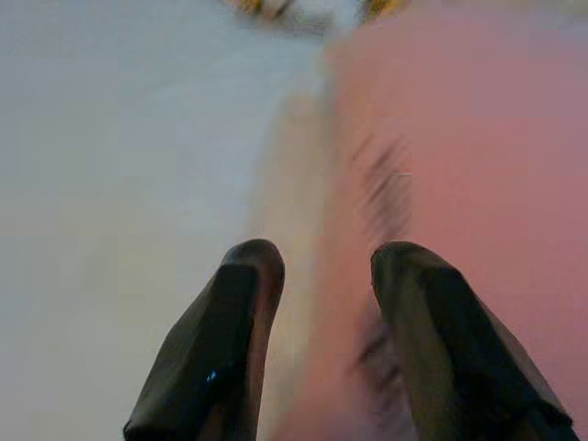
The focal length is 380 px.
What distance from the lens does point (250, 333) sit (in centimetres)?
6.5

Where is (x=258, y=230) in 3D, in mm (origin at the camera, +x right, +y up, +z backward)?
(-31, -7, -300)

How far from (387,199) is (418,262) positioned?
0.309 feet

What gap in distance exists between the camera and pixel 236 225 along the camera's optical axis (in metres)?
0.302

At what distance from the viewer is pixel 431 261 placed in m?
0.081

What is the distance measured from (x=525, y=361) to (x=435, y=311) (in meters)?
0.017

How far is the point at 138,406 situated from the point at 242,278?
2.8 cm

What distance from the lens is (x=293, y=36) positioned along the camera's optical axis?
0.518 metres

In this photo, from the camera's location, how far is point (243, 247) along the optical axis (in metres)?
0.093

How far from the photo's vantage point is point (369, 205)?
0.583ft

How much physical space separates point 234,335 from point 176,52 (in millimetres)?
496

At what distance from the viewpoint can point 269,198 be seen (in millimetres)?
324

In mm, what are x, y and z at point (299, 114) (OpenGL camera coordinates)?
(2, 116, -403)

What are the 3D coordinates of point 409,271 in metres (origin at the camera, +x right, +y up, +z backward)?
(0.024, -0.011, -0.081)

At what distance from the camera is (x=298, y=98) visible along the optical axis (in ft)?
1.384

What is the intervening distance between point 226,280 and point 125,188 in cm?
28.0

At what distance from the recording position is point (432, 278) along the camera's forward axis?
7.4 centimetres

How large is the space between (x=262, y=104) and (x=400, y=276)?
367mm
